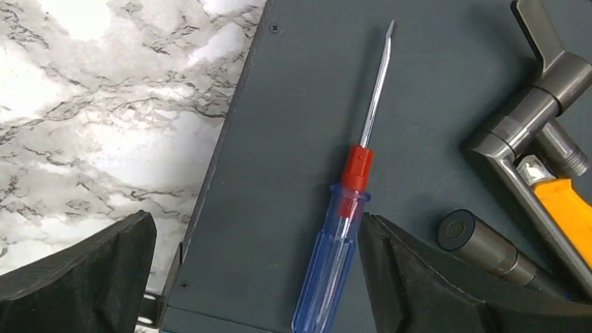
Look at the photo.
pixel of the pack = No pack visible.
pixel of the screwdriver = (356, 168)
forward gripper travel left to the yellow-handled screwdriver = Not in frame.
